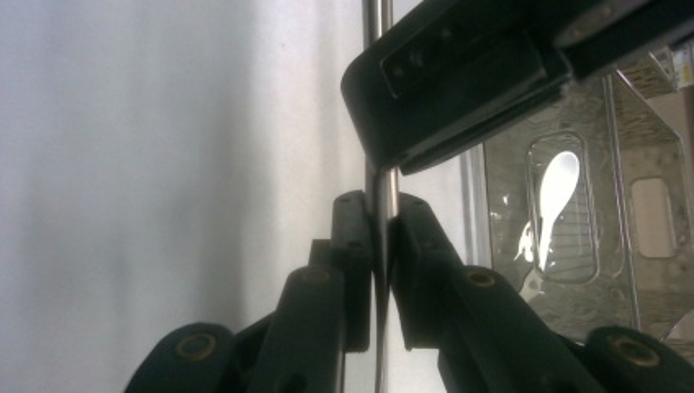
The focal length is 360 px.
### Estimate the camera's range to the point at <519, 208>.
21.6cm

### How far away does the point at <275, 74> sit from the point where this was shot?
14.2cm

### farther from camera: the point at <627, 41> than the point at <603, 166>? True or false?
false

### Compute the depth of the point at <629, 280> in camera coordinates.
17.3cm

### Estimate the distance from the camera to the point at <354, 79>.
7.3cm

